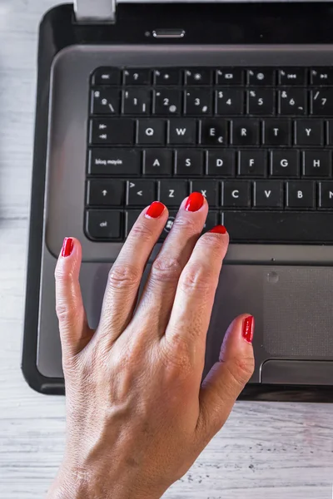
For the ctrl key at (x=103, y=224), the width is 20 mm.
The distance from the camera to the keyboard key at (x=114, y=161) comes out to 473 mm.
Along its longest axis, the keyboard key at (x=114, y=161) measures 30 mm.
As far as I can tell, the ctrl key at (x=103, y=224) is 470 mm from the camera.
